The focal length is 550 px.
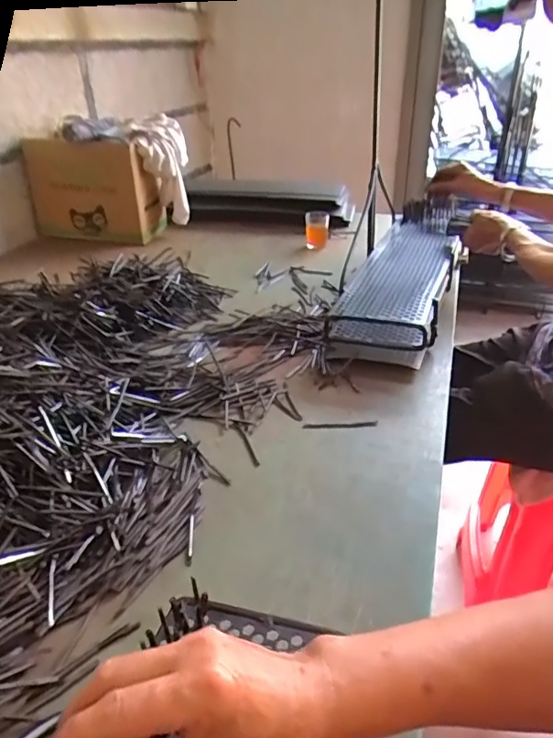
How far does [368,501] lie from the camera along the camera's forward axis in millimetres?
592

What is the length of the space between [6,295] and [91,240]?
0.62 meters

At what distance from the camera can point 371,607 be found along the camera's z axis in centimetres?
47.7

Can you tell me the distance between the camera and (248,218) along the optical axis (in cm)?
149.2

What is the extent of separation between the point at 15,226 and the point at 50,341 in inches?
30.46

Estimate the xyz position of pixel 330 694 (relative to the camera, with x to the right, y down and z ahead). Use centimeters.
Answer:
(2.7, 16.2, 27.3)

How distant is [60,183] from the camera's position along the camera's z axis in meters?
1.38

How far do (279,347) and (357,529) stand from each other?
417 millimetres

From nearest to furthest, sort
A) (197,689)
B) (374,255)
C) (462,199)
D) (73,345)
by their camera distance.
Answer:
(197,689) → (73,345) → (374,255) → (462,199)

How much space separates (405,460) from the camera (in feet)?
2.12

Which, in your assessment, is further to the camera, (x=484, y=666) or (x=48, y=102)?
(x=48, y=102)

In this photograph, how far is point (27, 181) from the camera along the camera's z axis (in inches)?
54.93

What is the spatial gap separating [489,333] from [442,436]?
76.18 inches

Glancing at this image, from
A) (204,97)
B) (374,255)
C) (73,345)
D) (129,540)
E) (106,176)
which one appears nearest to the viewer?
(129,540)

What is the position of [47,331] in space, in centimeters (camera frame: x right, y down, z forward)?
(-32.4, -5.2, 77.6)

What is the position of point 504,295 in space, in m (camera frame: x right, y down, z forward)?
(1.055, -0.342, 2.544)

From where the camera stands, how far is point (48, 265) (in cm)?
127.8

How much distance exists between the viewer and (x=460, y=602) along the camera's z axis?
3.837 feet

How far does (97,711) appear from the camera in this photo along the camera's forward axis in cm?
23.8

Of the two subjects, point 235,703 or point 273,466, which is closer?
point 235,703

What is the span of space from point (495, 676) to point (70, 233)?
139.9 cm

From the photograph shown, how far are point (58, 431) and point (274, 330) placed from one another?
1.413ft

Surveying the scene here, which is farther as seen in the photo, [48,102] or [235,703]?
[48,102]
